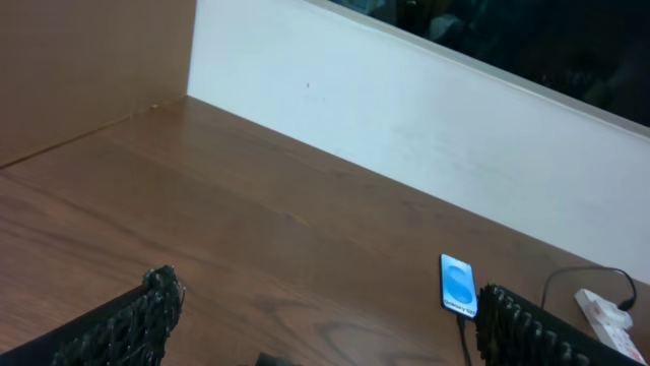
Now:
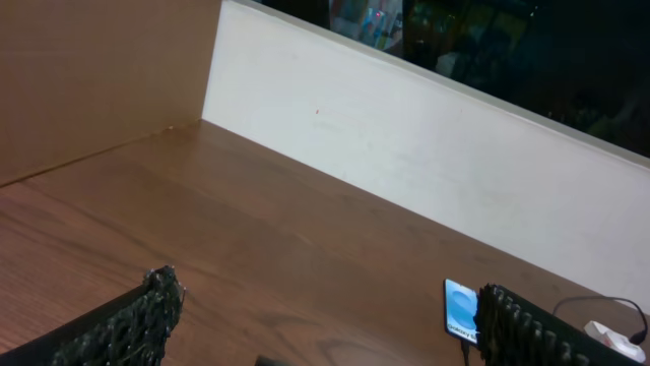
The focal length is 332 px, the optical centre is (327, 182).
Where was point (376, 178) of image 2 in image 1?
[370, 153]
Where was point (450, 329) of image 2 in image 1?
[446, 305]
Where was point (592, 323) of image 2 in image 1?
[582, 291]
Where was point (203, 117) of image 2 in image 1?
[189, 93]
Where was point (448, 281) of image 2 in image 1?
[444, 256]
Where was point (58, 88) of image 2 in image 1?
[26, 70]
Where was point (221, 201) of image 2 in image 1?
[212, 184]
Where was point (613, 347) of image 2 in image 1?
[603, 316]
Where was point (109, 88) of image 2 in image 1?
[83, 68]
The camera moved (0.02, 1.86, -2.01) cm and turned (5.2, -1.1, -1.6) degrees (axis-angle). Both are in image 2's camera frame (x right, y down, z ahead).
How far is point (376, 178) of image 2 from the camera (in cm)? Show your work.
Same point in image 1: (370, 153)
Lens distortion: small
Without the rotation = (370, 153) rotated by (-5.2, 1.1, 1.6) degrees = (377, 184)
Parallax in y = 184 - 178 = 6 px, too small to triangulate
Depth ≈ 97.1 cm
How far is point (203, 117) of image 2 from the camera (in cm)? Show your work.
Same point in image 1: (189, 93)
Lens distortion: small
Without the rotation = (189, 93) rotated by (-5.2, 1.1, 1.6) degrees = (201, 122)
Parallax in y = 122 - 117 = 5 px, too small to triangulate
Depth ≈ 103.9 cm
